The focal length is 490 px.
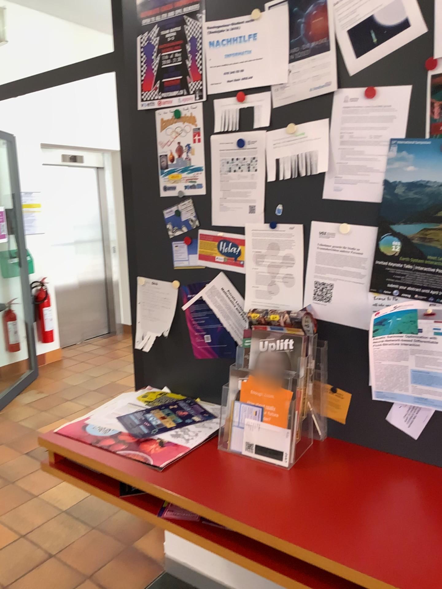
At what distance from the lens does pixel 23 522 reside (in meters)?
2.56

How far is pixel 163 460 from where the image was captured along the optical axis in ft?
4.66

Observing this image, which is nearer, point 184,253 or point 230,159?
point 230,159

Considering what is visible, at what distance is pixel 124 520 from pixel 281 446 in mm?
1527

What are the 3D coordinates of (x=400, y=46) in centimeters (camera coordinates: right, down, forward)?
(46, -61, 124)

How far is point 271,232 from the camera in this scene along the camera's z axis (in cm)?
156

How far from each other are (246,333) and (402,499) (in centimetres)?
64

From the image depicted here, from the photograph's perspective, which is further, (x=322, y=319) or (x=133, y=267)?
(x=133, y=267)

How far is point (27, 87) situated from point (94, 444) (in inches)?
87.7

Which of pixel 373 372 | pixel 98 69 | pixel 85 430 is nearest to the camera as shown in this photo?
pixel 373 372

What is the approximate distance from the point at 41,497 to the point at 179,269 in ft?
5.91

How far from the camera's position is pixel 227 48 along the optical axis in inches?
60.9

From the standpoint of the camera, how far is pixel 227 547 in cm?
123

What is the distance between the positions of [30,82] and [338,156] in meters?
2.17

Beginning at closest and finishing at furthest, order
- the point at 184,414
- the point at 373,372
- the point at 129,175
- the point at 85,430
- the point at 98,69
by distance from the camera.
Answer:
the point at 373,372, the point at 85,430, the point at 184,414, the point at 129,175, the point at 98,69

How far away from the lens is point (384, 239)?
53.0 inches

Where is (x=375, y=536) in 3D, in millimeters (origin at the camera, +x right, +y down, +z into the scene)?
(341, 546, 1078)

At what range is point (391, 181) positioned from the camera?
131 centimetres

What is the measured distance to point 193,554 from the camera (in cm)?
212

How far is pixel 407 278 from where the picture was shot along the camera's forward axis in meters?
1.32

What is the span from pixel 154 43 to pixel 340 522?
1600 mm

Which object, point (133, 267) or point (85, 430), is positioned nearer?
point (85, 430)

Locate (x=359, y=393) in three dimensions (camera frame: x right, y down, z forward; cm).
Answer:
(42, 32, 147)
